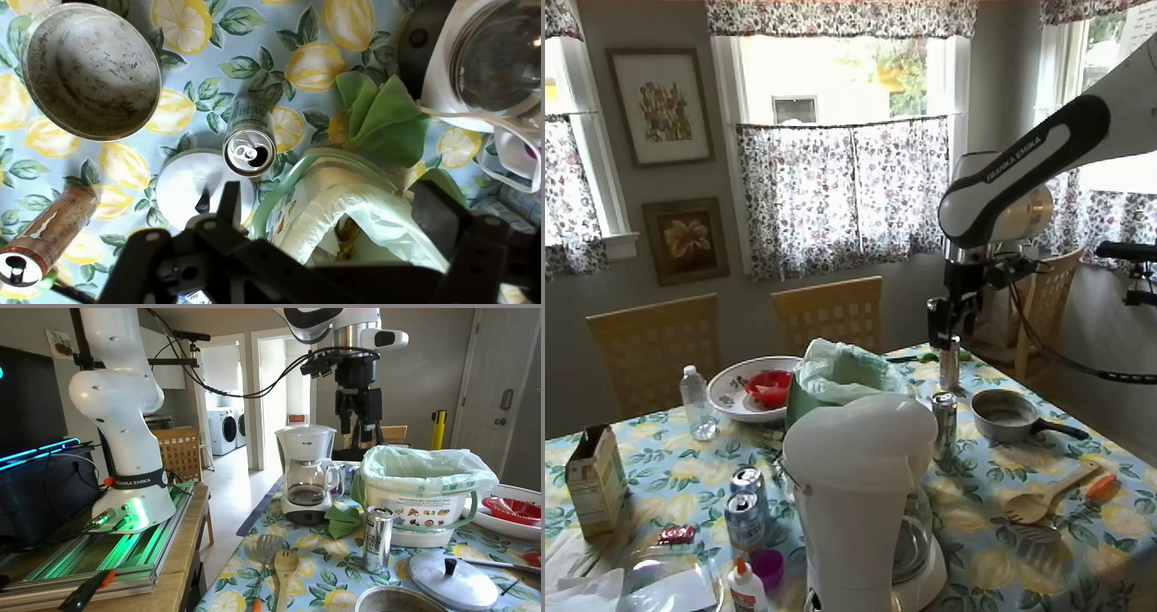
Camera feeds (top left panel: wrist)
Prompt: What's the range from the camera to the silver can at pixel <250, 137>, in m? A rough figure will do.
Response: Approximately 0.32 metres.

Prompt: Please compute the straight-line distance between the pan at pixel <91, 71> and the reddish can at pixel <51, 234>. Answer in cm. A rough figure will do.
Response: Approximately 22 centimetres.

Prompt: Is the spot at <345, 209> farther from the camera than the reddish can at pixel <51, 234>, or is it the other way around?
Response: The reddish can at pixel <51, 234>.

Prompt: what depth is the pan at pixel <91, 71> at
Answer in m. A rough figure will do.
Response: Approximately 0.43 metres.

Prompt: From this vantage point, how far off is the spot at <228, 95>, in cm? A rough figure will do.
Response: Approximately 46 centimetres.

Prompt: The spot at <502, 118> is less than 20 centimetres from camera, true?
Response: No.

